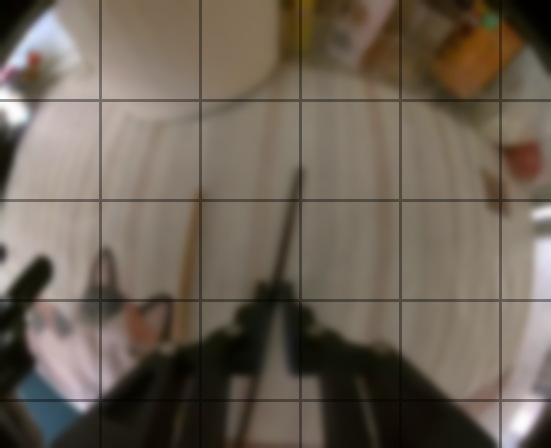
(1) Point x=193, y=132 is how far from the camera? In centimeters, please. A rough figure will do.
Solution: 13 centimeters
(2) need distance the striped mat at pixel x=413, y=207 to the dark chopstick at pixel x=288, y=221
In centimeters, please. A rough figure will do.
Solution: 8 centimeters
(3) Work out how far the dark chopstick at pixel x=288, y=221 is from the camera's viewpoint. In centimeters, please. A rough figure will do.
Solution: 12 centimeters
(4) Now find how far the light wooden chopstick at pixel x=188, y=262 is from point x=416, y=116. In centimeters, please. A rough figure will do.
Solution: 20 centimeters
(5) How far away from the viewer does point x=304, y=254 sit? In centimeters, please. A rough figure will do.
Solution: 12 centimeters
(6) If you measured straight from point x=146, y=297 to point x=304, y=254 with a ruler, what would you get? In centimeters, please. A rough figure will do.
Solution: 10 centimeters
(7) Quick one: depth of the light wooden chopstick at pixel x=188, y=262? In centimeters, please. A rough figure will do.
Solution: 12 centimeters
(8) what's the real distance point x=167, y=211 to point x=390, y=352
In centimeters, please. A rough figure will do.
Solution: 13 centimeters
